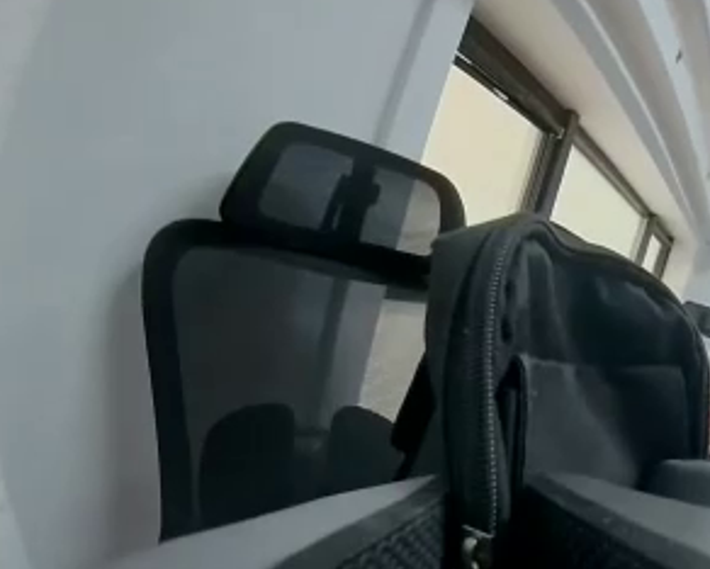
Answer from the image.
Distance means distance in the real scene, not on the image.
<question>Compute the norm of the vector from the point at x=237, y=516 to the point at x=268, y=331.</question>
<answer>Approx. 28.6 centimeters.</answer>
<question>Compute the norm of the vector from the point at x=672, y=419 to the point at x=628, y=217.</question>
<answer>Approx. 285.9 centimeters.</answer>
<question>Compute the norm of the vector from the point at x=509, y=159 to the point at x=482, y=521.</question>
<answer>Approx. 149.6 centimeters.</answer>
